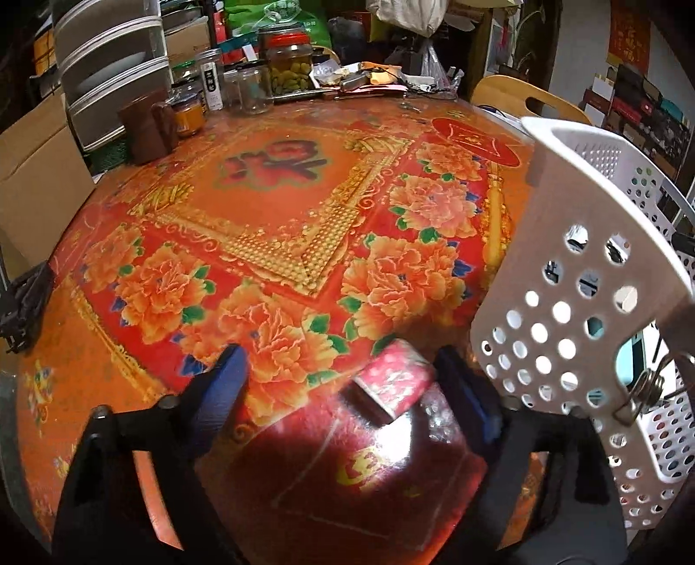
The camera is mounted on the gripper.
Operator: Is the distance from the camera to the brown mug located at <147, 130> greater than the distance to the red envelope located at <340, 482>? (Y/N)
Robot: Y
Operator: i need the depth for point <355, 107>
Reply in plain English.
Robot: Point <355, 107> sits about 46.0 centimetres away.
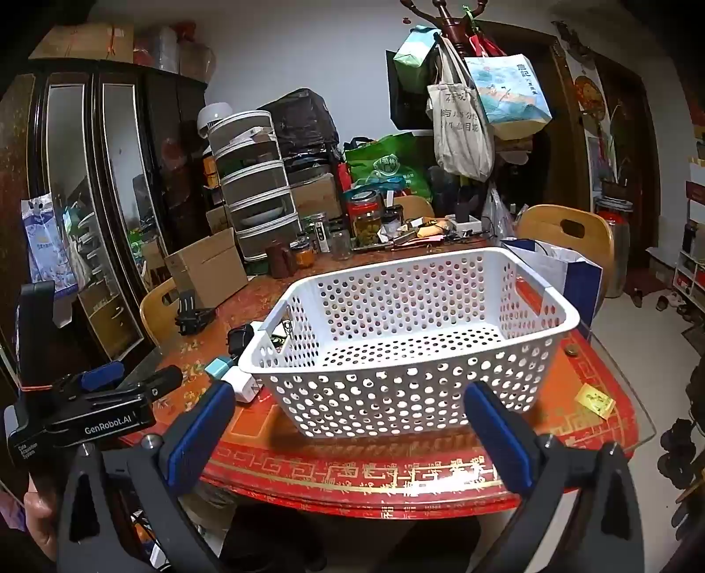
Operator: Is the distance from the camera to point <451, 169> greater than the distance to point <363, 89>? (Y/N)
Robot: N
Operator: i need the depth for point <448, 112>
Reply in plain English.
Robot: Point <448, 112> sits about 78.6 centimetres away.
